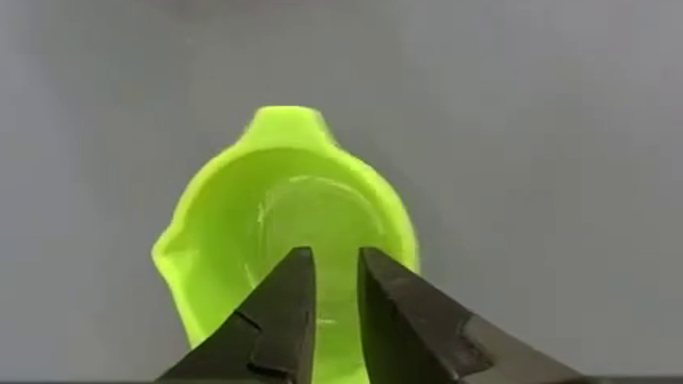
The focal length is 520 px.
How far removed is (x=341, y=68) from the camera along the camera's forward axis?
0.166 m

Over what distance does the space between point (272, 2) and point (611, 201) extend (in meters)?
0.118

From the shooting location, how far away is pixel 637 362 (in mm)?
142

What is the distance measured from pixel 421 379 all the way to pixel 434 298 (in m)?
0.015

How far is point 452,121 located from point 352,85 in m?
0.032

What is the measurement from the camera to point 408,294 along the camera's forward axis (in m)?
0.085

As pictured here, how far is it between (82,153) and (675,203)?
0.605 ft

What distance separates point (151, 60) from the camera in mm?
181

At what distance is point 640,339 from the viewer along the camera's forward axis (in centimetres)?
14.2

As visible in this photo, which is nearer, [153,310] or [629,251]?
[629,251]

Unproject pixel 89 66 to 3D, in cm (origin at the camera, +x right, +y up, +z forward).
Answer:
(-9.2, 4.6, 18.6)

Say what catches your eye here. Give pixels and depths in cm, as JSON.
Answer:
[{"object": "green cup", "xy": [283, 228], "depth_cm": 14.9}]

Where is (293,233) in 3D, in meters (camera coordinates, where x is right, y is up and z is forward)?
(-0.014, -0.012, 0.148)

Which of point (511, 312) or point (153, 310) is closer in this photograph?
point (511, 312)

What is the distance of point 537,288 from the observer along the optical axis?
148 millimetres

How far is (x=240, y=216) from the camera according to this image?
142mm

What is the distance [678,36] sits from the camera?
14.7cm

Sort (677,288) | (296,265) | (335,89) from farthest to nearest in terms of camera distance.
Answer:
(335,89), (677,288), (296,265)
